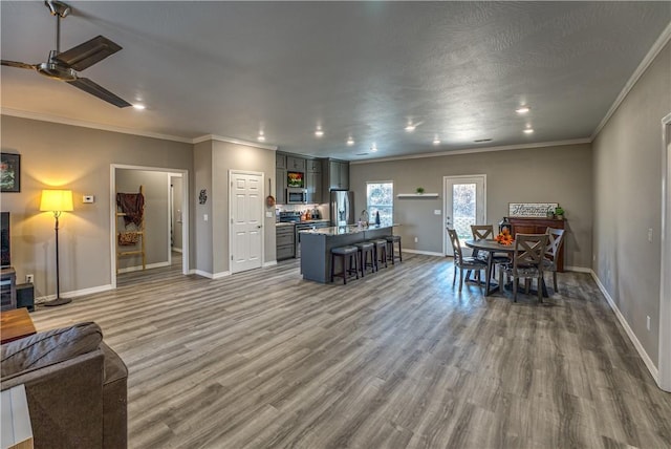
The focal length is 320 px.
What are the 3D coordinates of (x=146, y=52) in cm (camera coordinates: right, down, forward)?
(-161, -146, 268)

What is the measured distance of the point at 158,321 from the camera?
3.85 m

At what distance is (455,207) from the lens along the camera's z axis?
8.04 meters

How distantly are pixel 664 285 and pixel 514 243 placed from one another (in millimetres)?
2413

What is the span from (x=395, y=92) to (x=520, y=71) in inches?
49.5

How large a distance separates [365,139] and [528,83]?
10.7 ft

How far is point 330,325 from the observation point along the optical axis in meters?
3.70

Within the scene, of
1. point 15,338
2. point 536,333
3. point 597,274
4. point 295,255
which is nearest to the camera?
point 15,338

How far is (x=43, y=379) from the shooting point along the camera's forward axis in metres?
1.24

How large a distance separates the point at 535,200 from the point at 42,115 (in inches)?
356

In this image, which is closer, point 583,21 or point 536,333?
point 583,21

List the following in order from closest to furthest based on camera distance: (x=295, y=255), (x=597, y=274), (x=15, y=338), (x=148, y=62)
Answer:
(x=15, y=338) → (x=148, y=62) → (x=597, y=274) → (x=295, y=255)

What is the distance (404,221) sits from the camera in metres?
8.94

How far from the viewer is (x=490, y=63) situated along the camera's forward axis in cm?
290

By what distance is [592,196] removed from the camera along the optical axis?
6250 mm

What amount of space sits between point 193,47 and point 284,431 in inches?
116

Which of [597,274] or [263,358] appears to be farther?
[597,274]

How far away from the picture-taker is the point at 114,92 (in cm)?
361

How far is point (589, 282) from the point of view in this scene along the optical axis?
18.3 ft

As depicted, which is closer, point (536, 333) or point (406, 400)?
point (406, 400)

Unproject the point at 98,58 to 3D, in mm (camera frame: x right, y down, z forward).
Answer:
(-1686, -1180, 2238)

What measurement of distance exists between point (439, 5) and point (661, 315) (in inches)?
113

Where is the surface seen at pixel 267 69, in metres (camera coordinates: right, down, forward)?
(-0.65, -1.49, 3.03)
